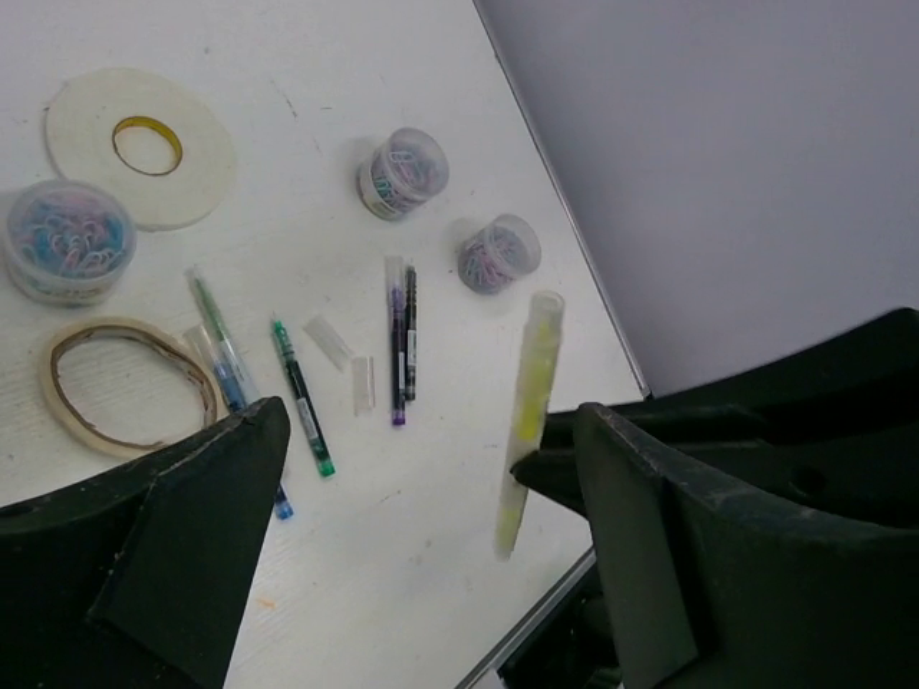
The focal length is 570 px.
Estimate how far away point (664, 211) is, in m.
0.615
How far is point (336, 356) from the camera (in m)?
0.430
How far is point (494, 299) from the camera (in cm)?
54.1
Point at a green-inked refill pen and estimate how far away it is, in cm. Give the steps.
Location: (289, 359)
Edge pixels: (275, 317), (328, 475)
Apparent size = √((328 - 275)² + (475 - 317)²) = 167 px
Physical size ≈ 11.9 cm
Distance = focal length · physical size / apparent size = 570 · 11.9 / 167 = 40.6 cm
